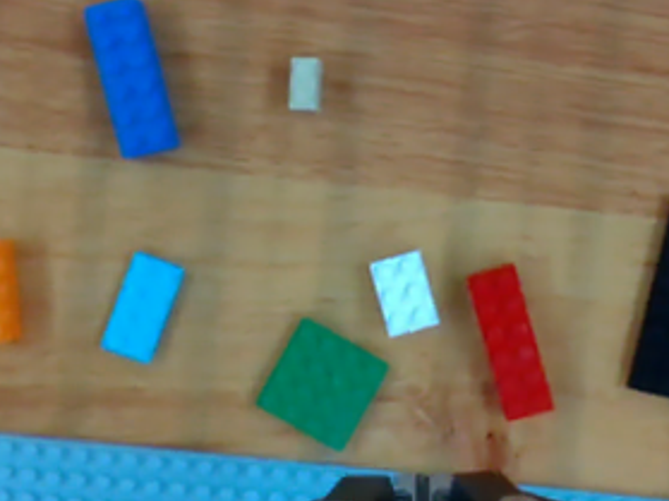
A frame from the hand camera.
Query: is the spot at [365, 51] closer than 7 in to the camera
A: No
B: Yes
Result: A
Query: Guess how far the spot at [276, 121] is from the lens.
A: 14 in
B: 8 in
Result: A
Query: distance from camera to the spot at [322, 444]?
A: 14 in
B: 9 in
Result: A
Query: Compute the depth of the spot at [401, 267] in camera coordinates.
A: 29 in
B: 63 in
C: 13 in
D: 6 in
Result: C
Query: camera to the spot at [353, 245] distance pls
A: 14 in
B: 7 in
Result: A
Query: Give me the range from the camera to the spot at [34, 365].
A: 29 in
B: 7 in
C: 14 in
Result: C
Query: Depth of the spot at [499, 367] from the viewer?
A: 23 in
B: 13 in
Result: B
